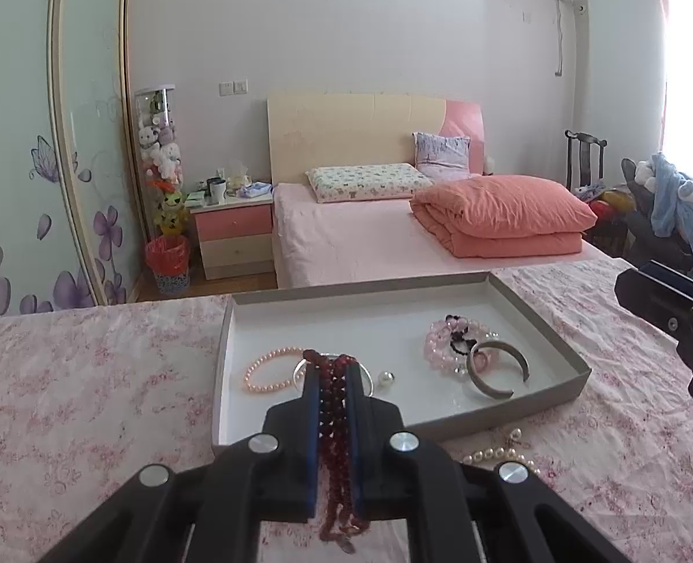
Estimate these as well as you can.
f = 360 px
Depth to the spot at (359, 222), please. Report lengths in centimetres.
About 156.2 cm.
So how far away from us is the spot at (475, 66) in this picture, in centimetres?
About 211.9 cm.
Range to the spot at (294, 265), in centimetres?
About 126.6 cm.
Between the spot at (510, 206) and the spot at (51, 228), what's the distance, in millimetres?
About 1756 mm.
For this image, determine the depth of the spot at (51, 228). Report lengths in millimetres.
About 996 mm.
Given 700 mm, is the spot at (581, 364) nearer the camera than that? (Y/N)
Y.
